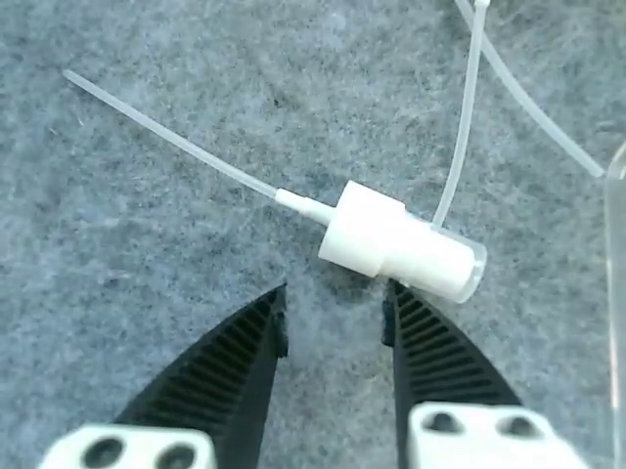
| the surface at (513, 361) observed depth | 5.1 inches. |
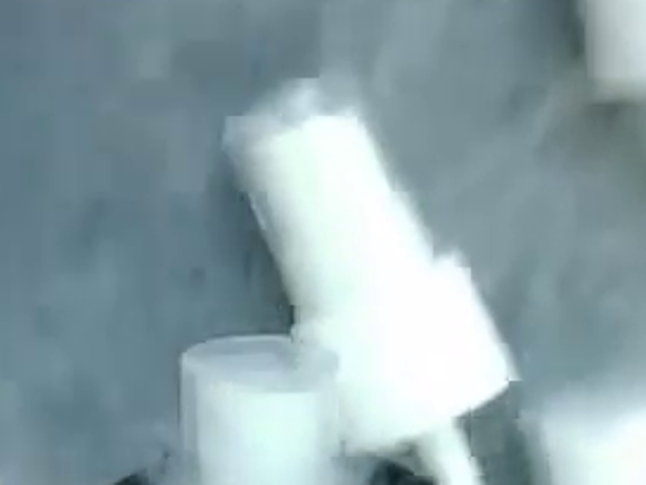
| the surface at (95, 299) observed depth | 5.5 inches. |
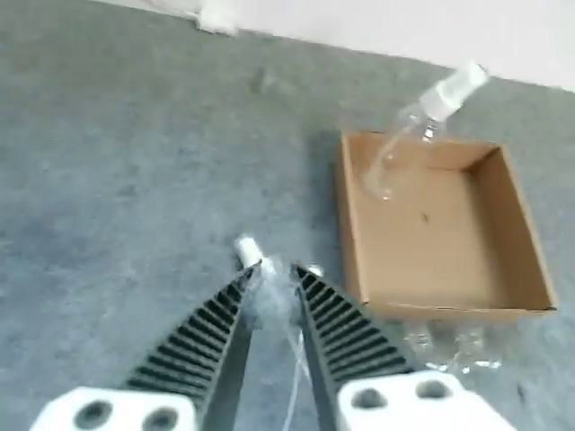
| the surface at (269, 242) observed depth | 13.2 inches. |
